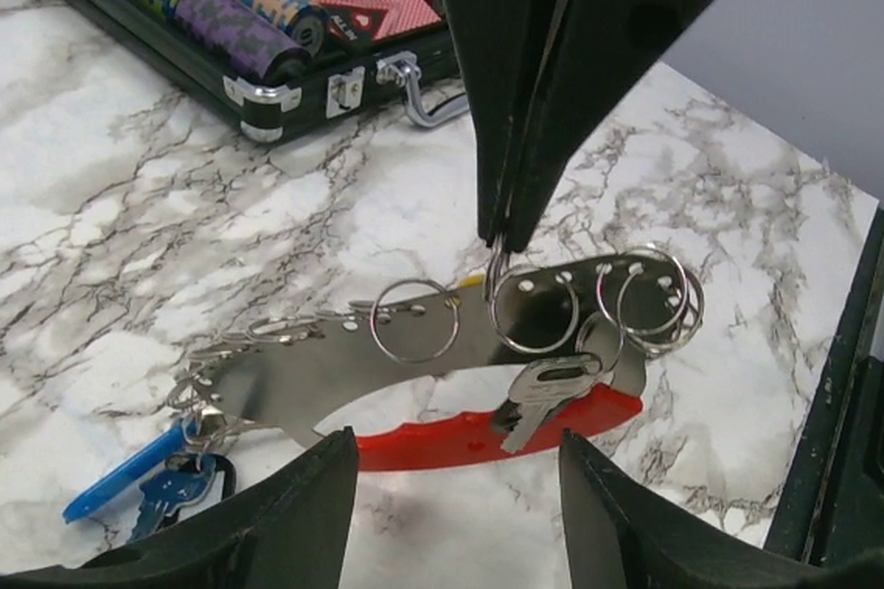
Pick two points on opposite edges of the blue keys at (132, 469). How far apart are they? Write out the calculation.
Physical size: about 5.0 cm
Endpoints: (64, 520), (195, 424)
Apparent size = sqrt((195 - 64)^2 + (520 - 424)^2) = 162 px
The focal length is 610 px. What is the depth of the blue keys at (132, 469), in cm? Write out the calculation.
Distance = focal length * physical size / apparent size = 610 * 5.0 / 162 = 18.8 cm
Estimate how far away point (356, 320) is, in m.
0.165
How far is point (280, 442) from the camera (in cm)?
23.9
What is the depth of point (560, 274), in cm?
15.5
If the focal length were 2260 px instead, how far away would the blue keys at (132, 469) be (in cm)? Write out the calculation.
Distance = focal length * physical size / apparent size = 2260 * 5.0 / 162 = 69.8 cm
